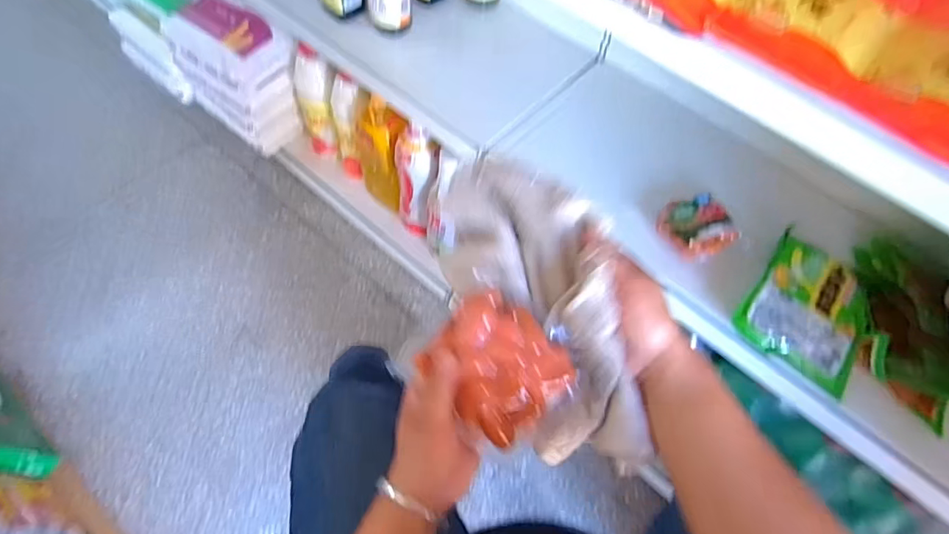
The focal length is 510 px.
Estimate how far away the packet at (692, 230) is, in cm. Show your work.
Opposite edges: (665, 240), (726, 209)
Real size ≈ 9.0 cm
Apparent size = √((726 − 665)² + (240 − 209)²) = 68 px
Distance from the camera = focal length × real size ÷ apparent size = 510 × 9.0 ÷ 68 = 67.5 cm
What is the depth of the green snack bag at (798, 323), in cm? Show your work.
Opposite edges: (735, 313), (846, 386)
Real size ≈ 16.3 cm
Apparent size = √((846 − 735)² + (386 − 313)²) = 133 px
Distance from the camera = focal length × real size ÷ apparent size = 510 × 16.3 ÷ 133 = 62.5 cm
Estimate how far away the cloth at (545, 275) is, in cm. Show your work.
Opposite edges: (479, 154), (571, 454)
Real size ≈ 23.7 cm
Apparent size = √((571 − 479)² + (454 − 154)²) = 314 px
Distance from the camera = focal length × real size ÷ apparent size = 510 × 23.7 ÷ 314 = 38.5 cm
